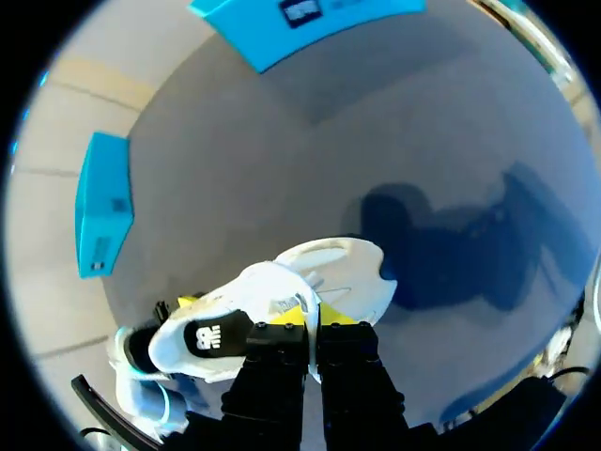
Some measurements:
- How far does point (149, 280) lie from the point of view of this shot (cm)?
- 29.9 cm
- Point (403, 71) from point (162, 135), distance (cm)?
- 44.2 cm
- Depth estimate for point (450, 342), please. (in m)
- 0.164 m
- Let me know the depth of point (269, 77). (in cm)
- 21.8 cm
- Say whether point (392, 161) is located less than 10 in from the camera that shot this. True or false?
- true
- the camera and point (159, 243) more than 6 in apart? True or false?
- true
